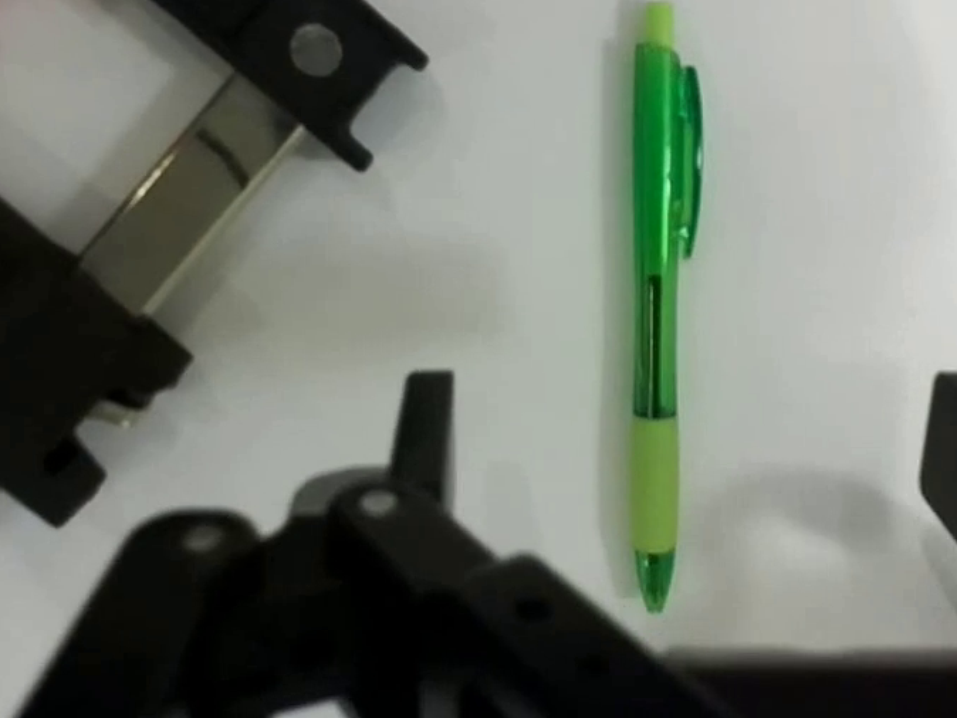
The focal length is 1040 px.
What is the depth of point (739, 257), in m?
0.229
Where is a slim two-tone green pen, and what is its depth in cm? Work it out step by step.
Location: (666, 90)
Endpoints: (662, 608), (669, 5)
Size in the image = √((669 - 662)² + (608 - 5)²) = 603 px
True size ≈ 13.4 cm
Depth = focal length · true size / size in the image = 1040 · 13.4 / 603 = 23.1 cm
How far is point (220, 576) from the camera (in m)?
0.105
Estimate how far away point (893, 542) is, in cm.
24.8
